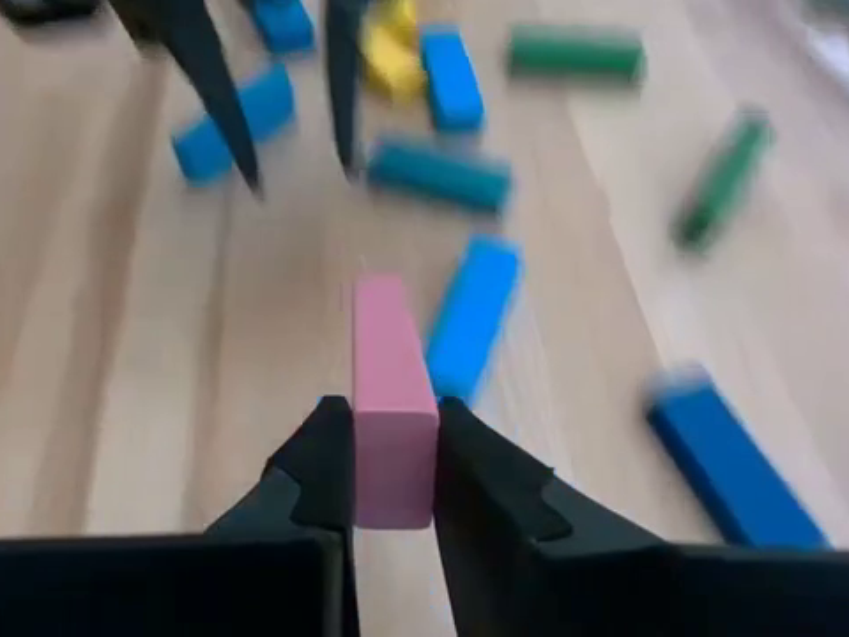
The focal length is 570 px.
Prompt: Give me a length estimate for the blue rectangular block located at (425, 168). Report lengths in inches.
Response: 2.8

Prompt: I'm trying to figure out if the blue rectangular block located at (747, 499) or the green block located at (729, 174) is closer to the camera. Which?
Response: blue rectangular block

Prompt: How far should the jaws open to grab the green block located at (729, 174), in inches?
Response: 0.7

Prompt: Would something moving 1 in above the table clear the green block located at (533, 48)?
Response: yep

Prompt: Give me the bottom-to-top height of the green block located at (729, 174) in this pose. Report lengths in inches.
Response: 1.0

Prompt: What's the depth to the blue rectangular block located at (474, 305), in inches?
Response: 9.5

